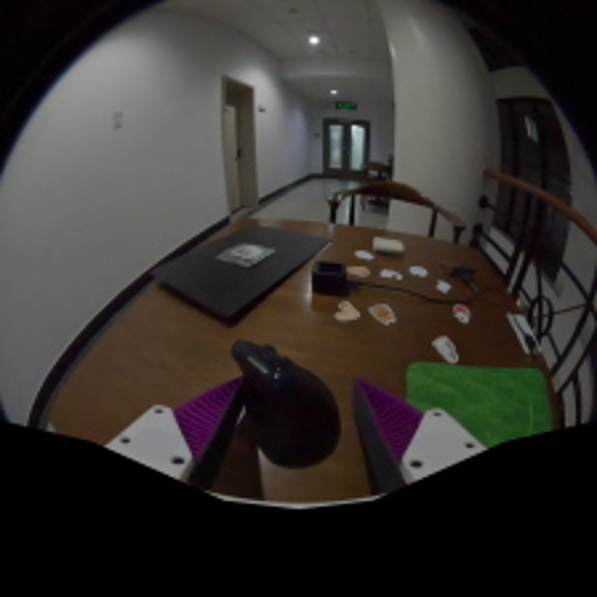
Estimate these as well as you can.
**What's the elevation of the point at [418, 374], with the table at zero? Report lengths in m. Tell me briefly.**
Relative to the table, the height of the point at [418, 374] is 0.000 m.

